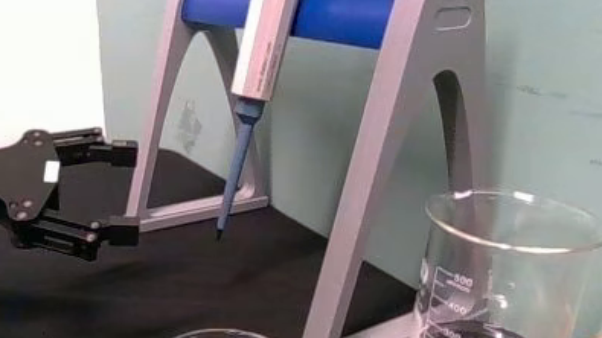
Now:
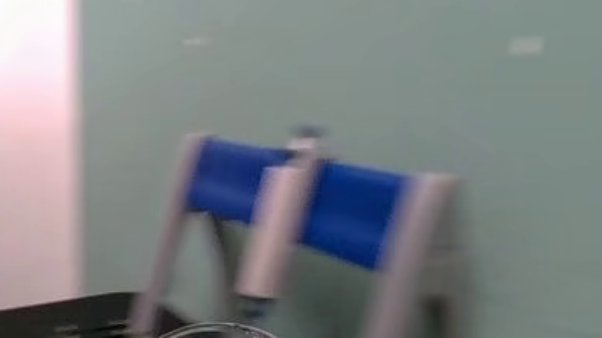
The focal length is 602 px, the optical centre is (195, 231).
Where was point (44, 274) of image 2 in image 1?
hidden
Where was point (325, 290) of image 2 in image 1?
[341, 112]
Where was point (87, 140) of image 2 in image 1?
out of view
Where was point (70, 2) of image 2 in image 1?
out of view
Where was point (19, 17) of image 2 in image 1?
out of view
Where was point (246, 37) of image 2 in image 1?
out of view
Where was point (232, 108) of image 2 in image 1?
out of view
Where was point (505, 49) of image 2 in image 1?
out of view
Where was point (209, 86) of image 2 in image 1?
out of view
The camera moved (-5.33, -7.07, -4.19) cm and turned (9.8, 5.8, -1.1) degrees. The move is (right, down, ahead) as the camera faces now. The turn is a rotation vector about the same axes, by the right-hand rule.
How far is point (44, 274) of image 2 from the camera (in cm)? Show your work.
Match in image 1: hidden, so can't triangulate
Depth by eye ≈ 113.6 cm
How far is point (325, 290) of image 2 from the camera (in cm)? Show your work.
Match in image 1: (341, 112)
Lens distortion: small
Corrected for the turn = (341, 112) rotated by (-9.8, -5.8, 1.1) degrees = (277, 220)
Shift in y = 220 − 290 = -70 px
Pixels from centre = 220 − 231 = -11 px
Depth = (focal length × move down − pixels from centre × move ahead) ÷ shift = (602 × (-7.07) − (-11) × (-4.19)) ÷ (-70) = (-4256.14 − 46.09) ÷ (-70) = -4302.23 ÷ (-70) = 61.5 cm
